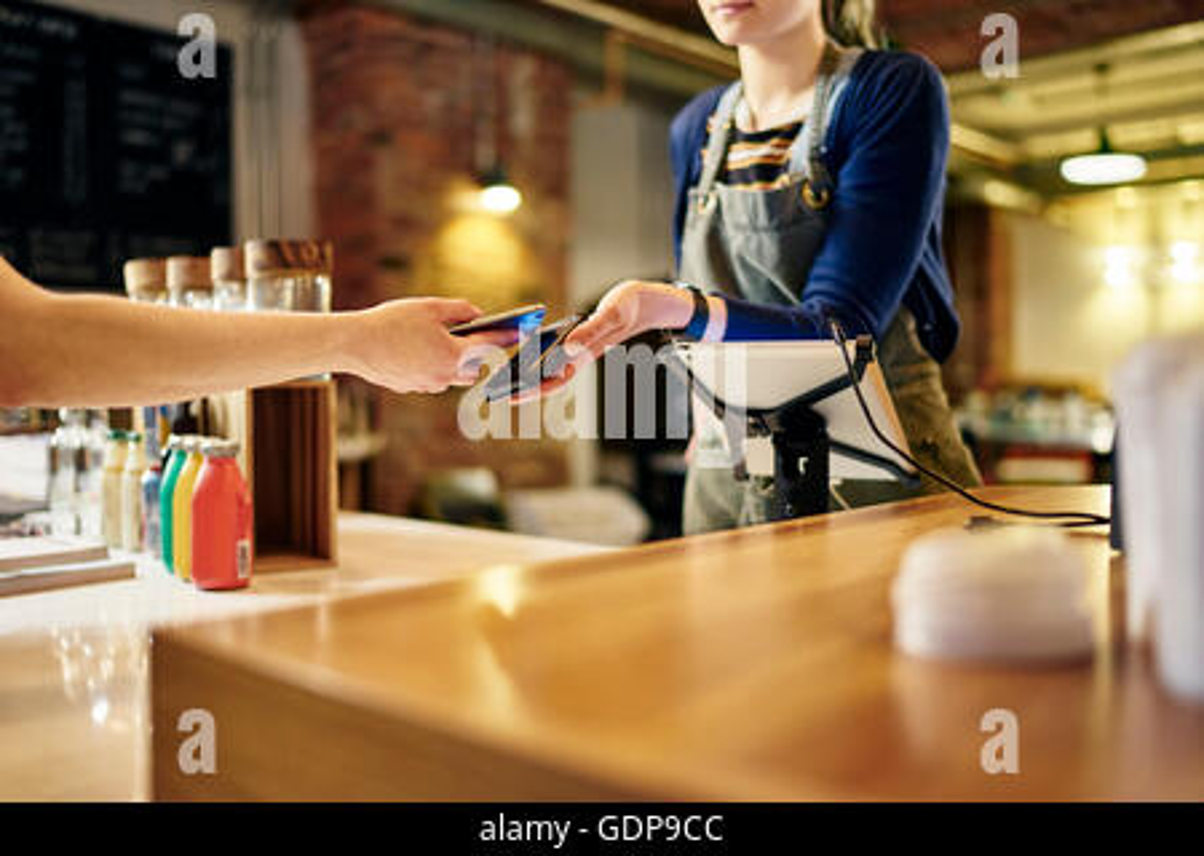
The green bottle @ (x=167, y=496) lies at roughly 1.89m from the camera.
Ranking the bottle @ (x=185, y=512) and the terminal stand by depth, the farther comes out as the bottle.
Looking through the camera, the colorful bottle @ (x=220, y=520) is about 1.79m away.
